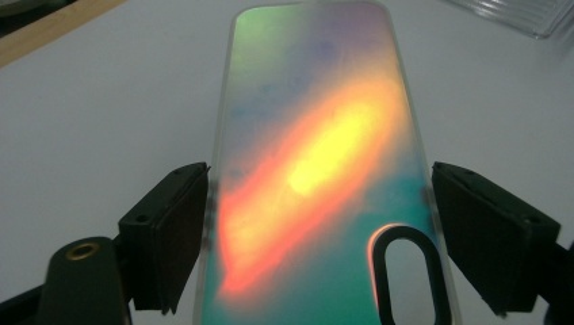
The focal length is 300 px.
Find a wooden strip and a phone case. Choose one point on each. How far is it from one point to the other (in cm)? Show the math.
Wooden strip: pixel (30, 37), depth ≈ 32.9 cm
Phone case: pixel (321, 194), depth ≈ 8.4 cm
Gap across the image ≈ 33.5 cm
Depth gap = 32.9 − 8.4 = 24.5 cm
Straight-line distance = √(gap across the image² + depth gap²) = √(33.5² + 24.5²) = 41.5 cm
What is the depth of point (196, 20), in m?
0.29
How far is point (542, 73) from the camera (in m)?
0.22
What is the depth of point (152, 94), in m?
0.24
